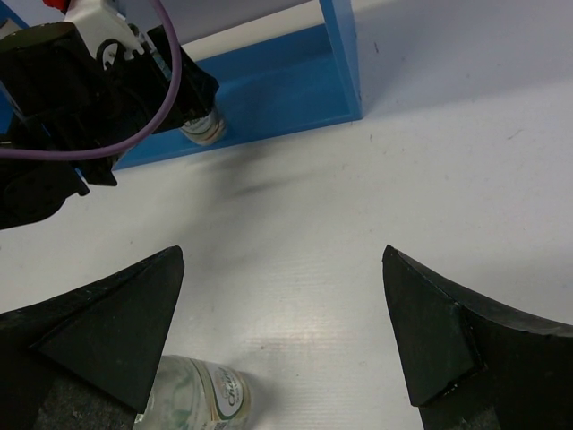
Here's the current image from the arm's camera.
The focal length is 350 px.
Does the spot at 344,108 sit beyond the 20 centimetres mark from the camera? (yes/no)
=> Yes
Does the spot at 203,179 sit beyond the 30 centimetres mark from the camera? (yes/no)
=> Yes
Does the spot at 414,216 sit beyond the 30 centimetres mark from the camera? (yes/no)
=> Yes
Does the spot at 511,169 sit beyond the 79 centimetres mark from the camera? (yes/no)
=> No
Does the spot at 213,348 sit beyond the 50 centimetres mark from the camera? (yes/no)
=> No
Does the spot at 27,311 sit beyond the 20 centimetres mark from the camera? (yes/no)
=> No
